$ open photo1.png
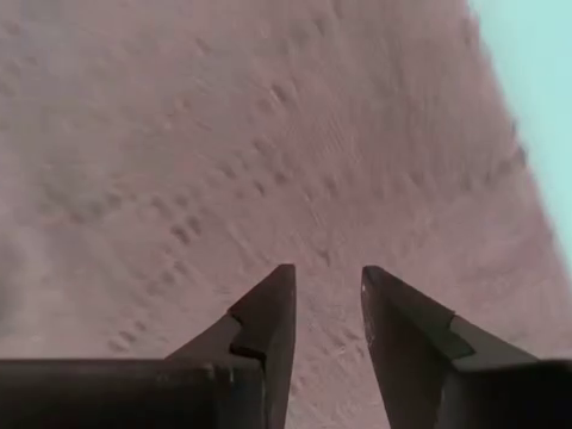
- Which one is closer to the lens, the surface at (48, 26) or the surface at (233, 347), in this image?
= surface at (233, 347)
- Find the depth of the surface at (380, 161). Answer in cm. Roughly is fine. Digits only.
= 14
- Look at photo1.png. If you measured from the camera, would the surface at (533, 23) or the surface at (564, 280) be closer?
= surface at (533, 23)
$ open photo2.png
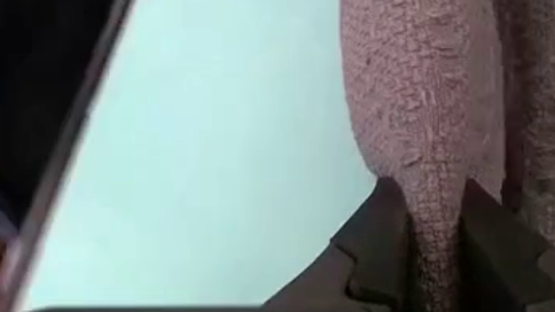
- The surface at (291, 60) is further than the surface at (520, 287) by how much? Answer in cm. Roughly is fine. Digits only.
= 13
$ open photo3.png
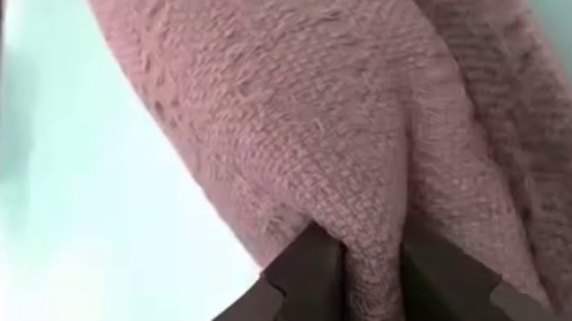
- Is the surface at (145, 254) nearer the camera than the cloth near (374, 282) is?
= no
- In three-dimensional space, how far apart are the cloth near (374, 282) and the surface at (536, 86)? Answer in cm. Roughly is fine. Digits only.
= 7
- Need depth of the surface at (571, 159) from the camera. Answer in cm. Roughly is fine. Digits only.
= 12
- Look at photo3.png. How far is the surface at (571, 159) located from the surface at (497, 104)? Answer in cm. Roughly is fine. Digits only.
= 2
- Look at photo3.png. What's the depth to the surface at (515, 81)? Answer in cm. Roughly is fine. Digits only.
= 12
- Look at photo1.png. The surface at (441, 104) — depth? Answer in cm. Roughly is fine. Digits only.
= 14
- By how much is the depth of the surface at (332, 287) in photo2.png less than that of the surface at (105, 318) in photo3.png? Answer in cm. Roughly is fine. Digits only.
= 18
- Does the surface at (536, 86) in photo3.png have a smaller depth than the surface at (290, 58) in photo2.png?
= yes
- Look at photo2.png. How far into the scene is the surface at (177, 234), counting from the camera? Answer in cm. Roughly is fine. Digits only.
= 20
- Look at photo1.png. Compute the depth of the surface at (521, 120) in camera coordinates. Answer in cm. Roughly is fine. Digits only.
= 14
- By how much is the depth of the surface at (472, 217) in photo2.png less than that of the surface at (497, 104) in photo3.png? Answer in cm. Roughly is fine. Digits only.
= 4
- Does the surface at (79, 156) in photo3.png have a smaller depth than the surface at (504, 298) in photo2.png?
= no
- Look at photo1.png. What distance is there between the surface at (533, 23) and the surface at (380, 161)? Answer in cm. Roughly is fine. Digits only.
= 7
